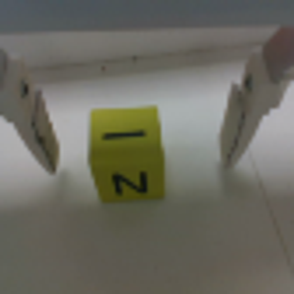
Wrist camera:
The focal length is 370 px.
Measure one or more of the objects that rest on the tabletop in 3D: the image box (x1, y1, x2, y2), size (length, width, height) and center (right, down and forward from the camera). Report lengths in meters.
- yellow cube: [91, 105, 164, 203]; [0.035, 0.033, 0.034]; [-0.009, 0.005, 0.187] m

